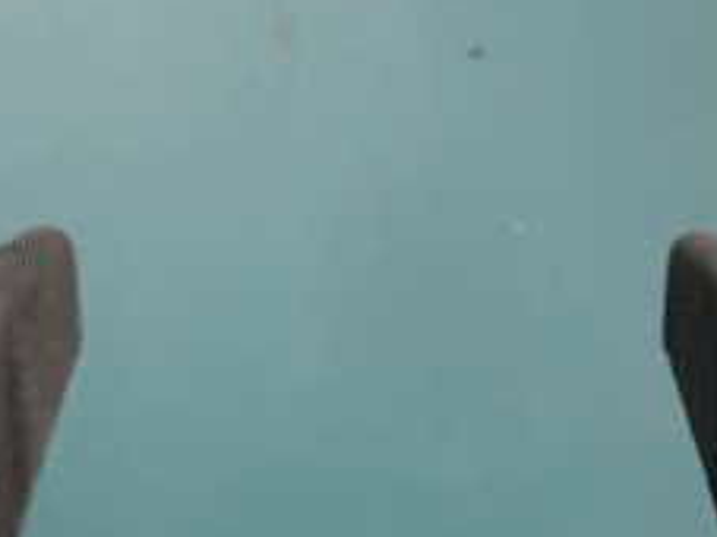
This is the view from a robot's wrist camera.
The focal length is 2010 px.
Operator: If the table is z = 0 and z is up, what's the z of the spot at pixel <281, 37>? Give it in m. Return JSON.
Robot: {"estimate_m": 0.000}
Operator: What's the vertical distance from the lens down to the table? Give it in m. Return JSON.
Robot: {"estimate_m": 0.229}
